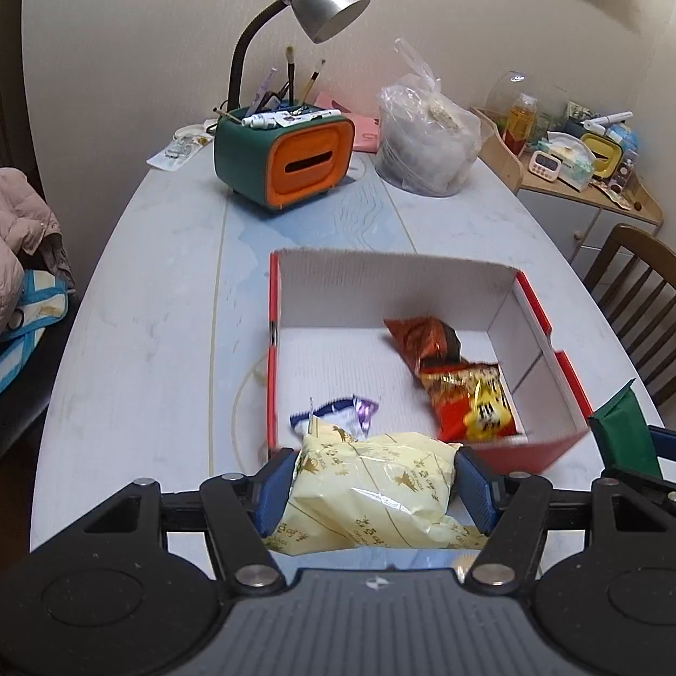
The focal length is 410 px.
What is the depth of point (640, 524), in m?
0.073
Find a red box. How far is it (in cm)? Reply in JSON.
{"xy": [548, 354], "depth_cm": 38.6}
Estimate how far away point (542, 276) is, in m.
0.636
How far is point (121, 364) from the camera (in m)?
0.378
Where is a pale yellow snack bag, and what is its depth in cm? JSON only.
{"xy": [374, 496], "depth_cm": 12.2}
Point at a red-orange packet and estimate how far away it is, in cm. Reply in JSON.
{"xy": [424, 339], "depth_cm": 41.4}
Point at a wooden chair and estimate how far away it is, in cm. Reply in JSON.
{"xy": [660, 308], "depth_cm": 92.5}
